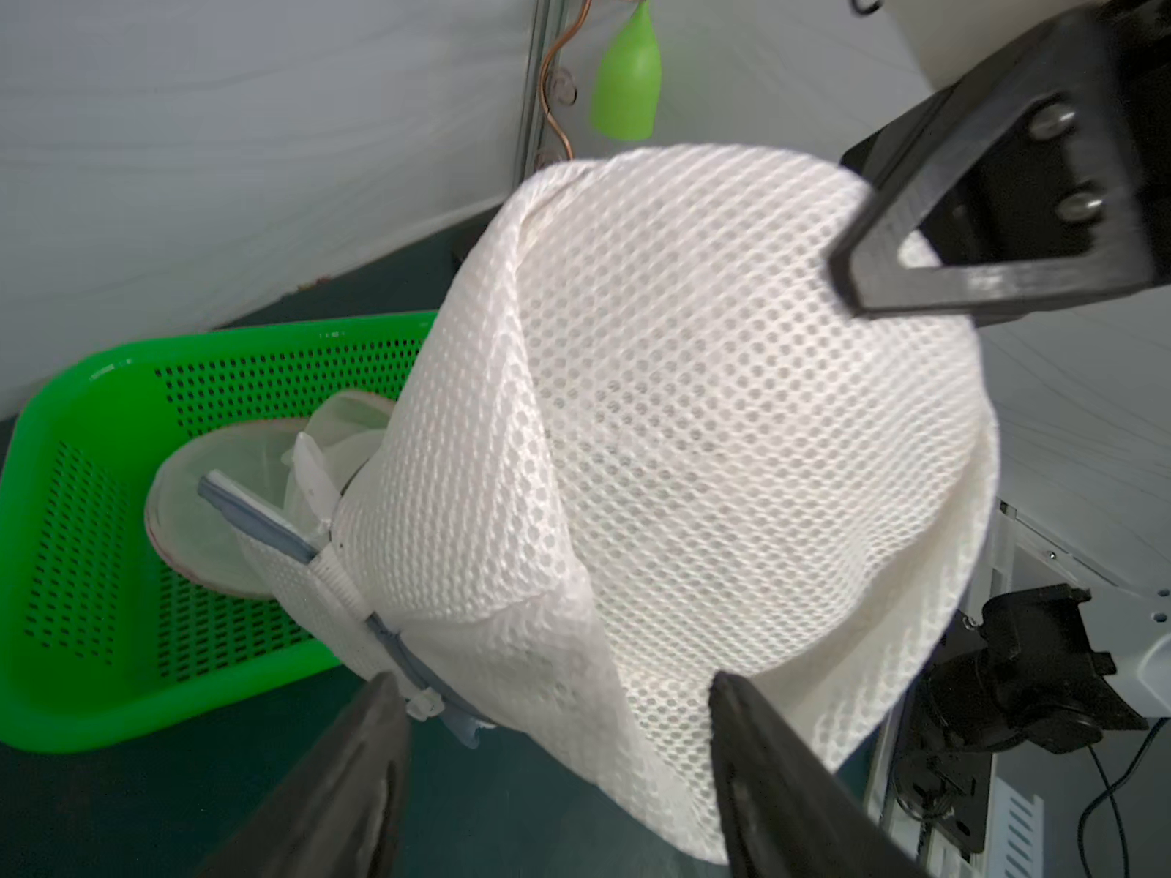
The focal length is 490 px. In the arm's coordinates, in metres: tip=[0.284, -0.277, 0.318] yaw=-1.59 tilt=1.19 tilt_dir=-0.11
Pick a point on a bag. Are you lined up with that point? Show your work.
Bag: at (702, 456)
Spot straight below the gripper: (551, 715)
Offset right in the picture ≈ 0.025 m
Offset up in the picture ≈ 0.039 m
Picture right, in the arm's axes = (cos(yaw), sin(yaw)) = (cos(-1.59), sin(-1.59)) = (-0.019, -1.000)
Picture up, in the arm's axes = (-sin(yaw), cos(yaw)) = (1.000, -0.019)
Move = offset right × picture right + offset up × picture up = 0.025 × (-0.019, -1.000) + 0.039 × (1.000, -0.019) = (0.039, -0.026) m
New position = tip + move = (0.284, -0.277) + (0.039, -0.026) = (0.323, -0.303) m
Length of the move = √(0.039² + (-0.026)²) = 0.047 m
Lined up (within 0.02 m)? 0.047 ≥ 0.02, so no
